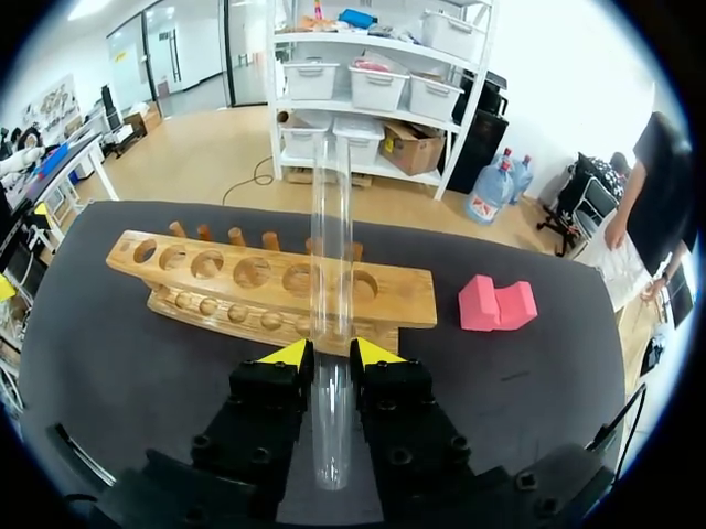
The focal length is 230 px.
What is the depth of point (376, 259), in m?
0.24
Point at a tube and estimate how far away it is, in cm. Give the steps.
Location: (332, 228)
Edge pixels: (310, 314), (351, 314)
Size in pixels = 351 − 310 = 41 px
True size ≈ 1.8 cm
Depth = focal length × true size / size in pixels = 230 × 1.8 / 41 = 10.1 cm
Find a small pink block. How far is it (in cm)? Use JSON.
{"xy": [477, 298], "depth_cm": 18.6}
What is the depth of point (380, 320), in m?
0.12
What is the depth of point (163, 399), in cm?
13.2
